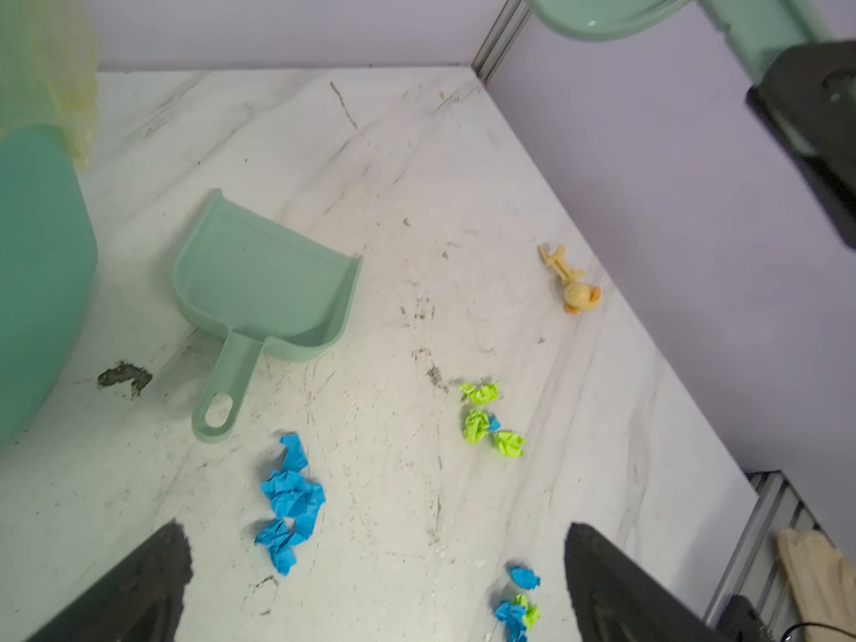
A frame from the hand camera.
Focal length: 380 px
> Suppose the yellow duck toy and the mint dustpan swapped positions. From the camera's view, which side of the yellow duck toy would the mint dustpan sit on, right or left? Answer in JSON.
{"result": "right"}
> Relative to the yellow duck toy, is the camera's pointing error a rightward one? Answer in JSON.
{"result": "no"}
